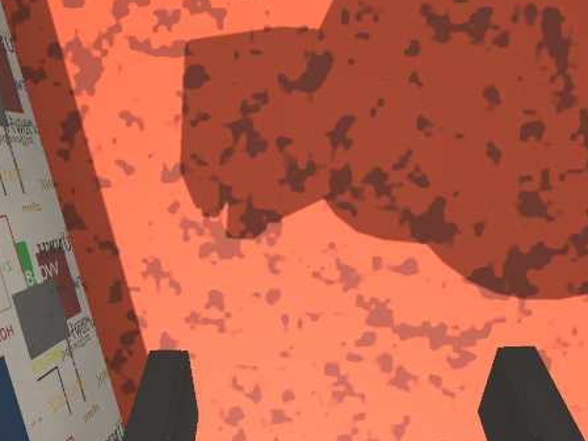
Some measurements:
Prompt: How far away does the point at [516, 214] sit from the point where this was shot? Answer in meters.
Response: About 0.144 meters

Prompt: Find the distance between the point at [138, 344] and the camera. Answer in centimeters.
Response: About 16.0 centimeters

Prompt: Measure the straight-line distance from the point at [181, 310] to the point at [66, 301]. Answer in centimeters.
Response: About 3.1 centimeters

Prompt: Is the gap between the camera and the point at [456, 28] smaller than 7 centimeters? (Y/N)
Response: N

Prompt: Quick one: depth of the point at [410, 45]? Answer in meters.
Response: About 0.142 meters

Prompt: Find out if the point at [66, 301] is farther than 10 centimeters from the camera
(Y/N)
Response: Y

